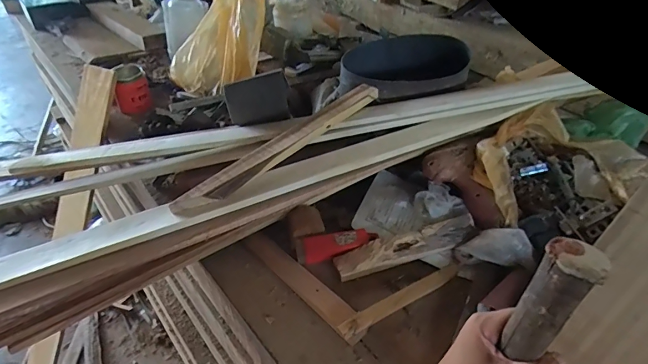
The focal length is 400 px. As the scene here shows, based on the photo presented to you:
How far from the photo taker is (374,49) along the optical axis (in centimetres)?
77.6

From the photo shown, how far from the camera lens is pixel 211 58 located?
976 mm

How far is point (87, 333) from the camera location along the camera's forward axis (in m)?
1.148

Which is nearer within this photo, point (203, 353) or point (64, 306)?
point (64, 306)

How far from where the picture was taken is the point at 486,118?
0.667 metres

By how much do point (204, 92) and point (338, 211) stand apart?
483 millimetres

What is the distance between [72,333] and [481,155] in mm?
1195

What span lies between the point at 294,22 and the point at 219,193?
2.085ft

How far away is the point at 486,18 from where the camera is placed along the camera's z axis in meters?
1.138

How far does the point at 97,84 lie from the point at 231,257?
1.745 ft

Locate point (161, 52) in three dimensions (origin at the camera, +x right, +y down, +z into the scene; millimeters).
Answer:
(-465, -371, 1141)

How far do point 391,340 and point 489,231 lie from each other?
212mm

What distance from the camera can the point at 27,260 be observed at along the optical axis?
48.9cm

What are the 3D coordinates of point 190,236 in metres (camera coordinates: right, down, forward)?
(-0.174, 0.071, 0.518)

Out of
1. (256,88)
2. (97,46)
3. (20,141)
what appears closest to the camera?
(256,88)

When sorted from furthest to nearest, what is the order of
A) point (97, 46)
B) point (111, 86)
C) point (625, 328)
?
point (97, 46) → point (111, 86) → point (625, 328)

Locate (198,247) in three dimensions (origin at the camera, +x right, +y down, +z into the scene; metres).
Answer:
(-0.173, 0.091, 0.551)

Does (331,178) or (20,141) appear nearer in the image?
(331,178)

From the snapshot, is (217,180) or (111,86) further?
(111,86)

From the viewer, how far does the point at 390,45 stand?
776mm

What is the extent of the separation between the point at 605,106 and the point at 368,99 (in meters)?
0.423

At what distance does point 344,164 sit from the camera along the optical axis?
59.2 centimetres

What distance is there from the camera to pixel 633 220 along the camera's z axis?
495mm
